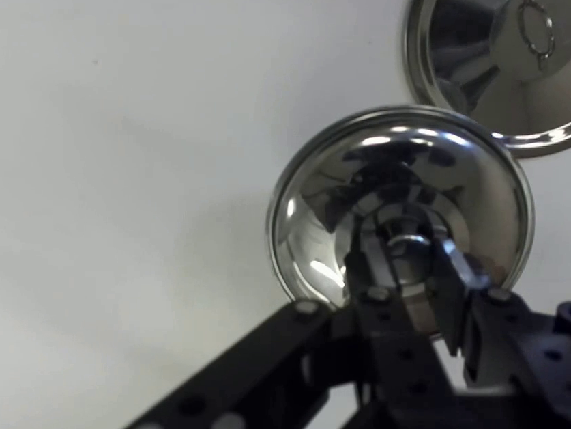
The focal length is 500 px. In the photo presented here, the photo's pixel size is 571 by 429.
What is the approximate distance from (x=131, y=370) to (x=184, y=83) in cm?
15.4

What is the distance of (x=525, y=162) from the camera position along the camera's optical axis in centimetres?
21.2

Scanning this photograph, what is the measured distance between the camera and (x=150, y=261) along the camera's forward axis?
0.245 m

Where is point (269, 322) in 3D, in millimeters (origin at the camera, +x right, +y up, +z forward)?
(-4, -25, 115)

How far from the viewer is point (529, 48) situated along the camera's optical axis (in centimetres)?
19.4

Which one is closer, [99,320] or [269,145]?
[269,145]

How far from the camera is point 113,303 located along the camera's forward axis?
256 mm

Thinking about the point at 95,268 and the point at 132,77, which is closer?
the point at 132,77

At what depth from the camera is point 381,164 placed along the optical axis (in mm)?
174

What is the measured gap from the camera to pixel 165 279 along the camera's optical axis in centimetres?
24.9

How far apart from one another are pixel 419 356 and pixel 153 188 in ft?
0.542

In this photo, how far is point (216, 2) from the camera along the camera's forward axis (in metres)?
0.201

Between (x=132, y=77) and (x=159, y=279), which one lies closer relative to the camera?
(x=132, y=77)

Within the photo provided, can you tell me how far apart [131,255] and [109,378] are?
77mm

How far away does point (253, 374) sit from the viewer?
0.319ft

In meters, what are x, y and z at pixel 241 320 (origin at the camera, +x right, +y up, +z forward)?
(-0.022, -0.054, 0.253)

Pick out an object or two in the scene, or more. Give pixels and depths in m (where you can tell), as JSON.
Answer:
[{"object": "ring handle", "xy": [549, 38]}, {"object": "silver lid", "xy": [314, 196], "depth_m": 0.180}]

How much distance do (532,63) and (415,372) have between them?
0.157 m
